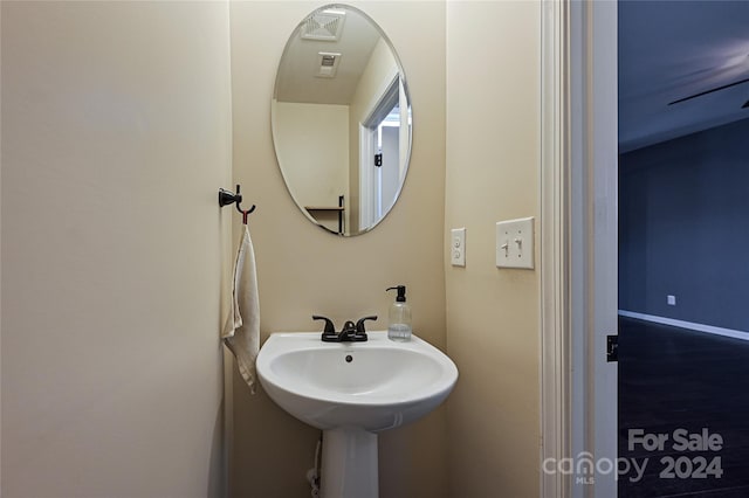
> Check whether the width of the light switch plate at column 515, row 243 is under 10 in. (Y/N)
Y.
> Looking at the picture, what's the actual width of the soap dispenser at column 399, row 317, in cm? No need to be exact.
7 cm.
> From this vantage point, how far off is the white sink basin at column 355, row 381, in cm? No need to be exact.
139 cm.
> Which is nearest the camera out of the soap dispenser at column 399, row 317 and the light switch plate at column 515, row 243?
The light switch plate.
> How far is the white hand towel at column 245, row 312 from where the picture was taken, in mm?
1314 mm.
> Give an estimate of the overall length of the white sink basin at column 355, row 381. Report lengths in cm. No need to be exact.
53 cm.
